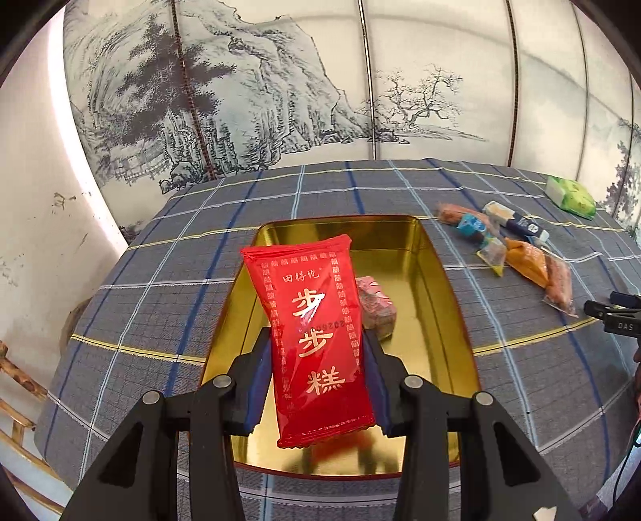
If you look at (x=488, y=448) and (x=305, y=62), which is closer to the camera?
(x=488, y=448)

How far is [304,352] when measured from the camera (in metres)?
0.108

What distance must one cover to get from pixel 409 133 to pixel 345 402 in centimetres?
74.1

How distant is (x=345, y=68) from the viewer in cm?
49.2

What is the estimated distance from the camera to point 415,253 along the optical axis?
0.264 meters

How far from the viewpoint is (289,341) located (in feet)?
0.356

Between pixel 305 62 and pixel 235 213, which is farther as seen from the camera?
pixel 305 62

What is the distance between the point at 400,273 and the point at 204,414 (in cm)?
24.1

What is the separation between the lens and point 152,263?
33.7 centimetres

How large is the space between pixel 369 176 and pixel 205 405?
0.498 metres

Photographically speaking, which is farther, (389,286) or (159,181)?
(159,181)

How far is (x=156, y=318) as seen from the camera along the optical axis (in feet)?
0.814

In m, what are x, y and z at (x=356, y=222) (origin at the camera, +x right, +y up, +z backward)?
(0.042, 0.056, -0.269)

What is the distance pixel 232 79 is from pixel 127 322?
0.631 metres

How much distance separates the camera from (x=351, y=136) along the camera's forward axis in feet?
2.072

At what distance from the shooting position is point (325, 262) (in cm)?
12.2

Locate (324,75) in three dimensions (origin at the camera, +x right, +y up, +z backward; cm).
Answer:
(1.5, 52.7, -50.5)
